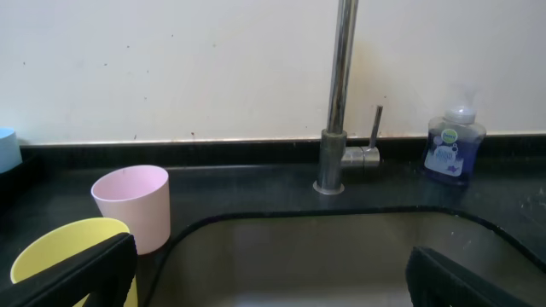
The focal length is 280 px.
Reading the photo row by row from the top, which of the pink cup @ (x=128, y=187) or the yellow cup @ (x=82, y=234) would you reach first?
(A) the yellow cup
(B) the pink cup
B
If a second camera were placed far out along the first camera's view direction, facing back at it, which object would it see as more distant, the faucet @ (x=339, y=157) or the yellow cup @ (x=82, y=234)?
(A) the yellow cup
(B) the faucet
A
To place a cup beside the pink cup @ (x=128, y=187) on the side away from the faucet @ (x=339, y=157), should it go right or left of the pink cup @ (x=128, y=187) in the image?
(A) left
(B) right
A
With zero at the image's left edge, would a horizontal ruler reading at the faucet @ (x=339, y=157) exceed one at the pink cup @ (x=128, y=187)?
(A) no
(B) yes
B
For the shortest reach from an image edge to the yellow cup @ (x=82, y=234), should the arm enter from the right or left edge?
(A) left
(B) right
A
